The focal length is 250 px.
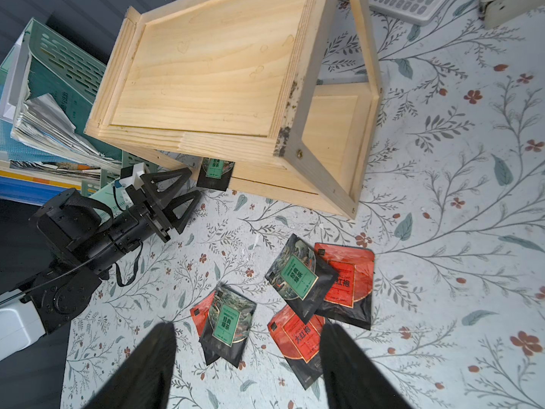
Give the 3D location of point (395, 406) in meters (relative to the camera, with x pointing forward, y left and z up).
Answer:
(0.064, -0.028, -0.044)

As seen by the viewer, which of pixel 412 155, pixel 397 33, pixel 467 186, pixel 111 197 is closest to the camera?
pixel 467 186

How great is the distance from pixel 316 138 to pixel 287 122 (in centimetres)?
23.7

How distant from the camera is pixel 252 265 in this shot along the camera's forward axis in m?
0.422

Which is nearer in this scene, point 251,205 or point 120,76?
point 120,76

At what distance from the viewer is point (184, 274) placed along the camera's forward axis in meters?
0.485

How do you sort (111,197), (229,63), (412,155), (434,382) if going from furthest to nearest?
(111,197) → (412,155) → (434,382) → (229,63)

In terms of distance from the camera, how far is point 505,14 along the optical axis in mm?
324

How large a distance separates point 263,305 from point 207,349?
12.5 centimetres

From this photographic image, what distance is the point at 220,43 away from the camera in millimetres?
246

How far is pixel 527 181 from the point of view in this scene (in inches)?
11.48

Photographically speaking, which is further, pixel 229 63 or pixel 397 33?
pixel 397 33

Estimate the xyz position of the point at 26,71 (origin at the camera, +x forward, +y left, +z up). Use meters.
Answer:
(0.391, 0.425, 0.214)

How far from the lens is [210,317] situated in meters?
0.434

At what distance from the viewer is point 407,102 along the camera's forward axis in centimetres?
36.4

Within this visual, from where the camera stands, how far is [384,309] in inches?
12.86

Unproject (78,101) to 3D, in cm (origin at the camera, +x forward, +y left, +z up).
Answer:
(45.0, 37.6, 18.5)

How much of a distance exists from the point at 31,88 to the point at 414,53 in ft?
1.984

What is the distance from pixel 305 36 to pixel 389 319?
30.0cm

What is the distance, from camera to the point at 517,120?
1.002ft

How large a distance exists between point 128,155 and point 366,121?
1.574 feet

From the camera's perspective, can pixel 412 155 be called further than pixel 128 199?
No

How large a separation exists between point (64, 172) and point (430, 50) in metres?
0.715
